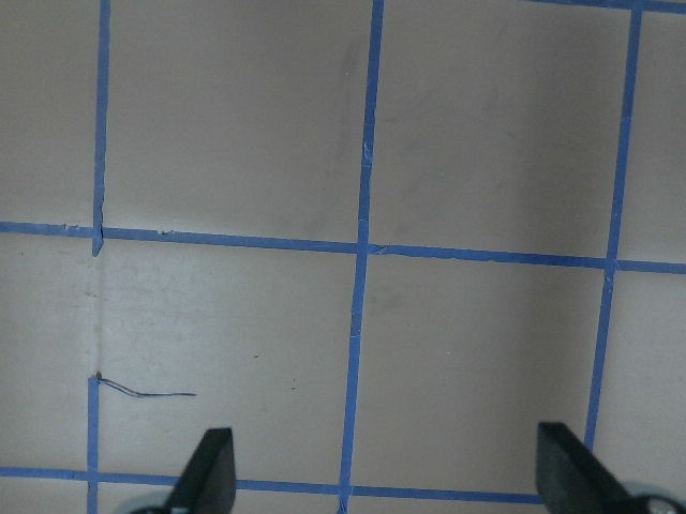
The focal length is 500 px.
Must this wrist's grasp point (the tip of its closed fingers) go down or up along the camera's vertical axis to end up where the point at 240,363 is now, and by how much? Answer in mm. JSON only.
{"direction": "down", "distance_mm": 45}

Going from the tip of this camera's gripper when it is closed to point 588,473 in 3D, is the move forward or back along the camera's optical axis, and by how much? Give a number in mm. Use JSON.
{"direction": "back", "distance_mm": 45}

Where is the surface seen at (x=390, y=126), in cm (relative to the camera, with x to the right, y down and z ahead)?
(4.2, -12.0, 45.9)

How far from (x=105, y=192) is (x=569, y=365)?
47.1 cm

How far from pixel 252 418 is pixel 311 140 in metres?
0.271

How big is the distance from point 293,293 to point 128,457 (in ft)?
0.753

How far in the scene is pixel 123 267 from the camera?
0.467 meters

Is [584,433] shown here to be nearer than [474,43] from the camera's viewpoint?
No

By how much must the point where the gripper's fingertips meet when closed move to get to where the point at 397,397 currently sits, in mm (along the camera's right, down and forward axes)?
(39, 79, 325)

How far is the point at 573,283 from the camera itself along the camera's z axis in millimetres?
477

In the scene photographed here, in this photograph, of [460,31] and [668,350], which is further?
[668,350]

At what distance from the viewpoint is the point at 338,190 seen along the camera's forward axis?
1.522 feet

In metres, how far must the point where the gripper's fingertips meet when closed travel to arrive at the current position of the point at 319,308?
0.317

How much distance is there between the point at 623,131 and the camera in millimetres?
464

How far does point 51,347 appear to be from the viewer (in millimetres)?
474

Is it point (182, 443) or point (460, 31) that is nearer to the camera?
point (460, 31)

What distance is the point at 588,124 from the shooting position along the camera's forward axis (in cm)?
46.3

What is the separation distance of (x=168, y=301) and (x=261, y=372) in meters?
0.110

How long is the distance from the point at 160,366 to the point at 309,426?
0.155 m

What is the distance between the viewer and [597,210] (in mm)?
471

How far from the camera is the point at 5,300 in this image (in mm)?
468

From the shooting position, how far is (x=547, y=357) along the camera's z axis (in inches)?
19.06

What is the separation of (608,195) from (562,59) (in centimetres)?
13.3

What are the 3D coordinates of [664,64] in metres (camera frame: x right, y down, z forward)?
(0.295, -0.178, 0.459)

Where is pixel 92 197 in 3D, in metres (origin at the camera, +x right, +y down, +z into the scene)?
(-0.233, -0.055, 0.460)
